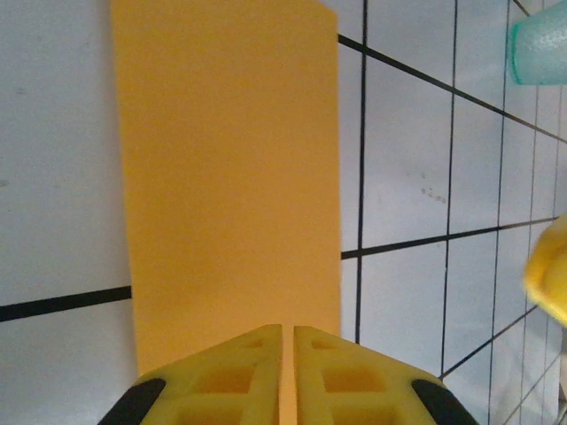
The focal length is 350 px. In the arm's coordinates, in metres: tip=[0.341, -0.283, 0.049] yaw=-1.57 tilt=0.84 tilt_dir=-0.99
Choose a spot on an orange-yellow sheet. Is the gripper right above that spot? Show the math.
Orange-yellow sheet: at (227, 83)
Spot straight below the gripper: (210, 309)
Gap right in the image: about 0.006 m
Gap up in the image: about 0.078 m
Image right, in the arm's axes = (cos(yaw), sin(yaw)) = (cos(-1.57), sin(-1.57)) = (0.001, -1.000)
Image up, in the arm's axes = (-sin(yaw), cos(yaw)) = (1.000, 0.001)
Move = gap right * image right + gap up * image up = 0.006 * (0.001, -1.000) + 0.078 * (1.000, 0.001) = (0.078, -0.006) m
Goal = tip + move = (0.341, -0.283) + (0.078, -0.006) = (0.419, -0.289) m
Length of the move = sqrt(0.078^2 + (-0.006)^2) = 0.078 m
Lined up (within 0.02 m)? 0.078 >= 0.02, so no
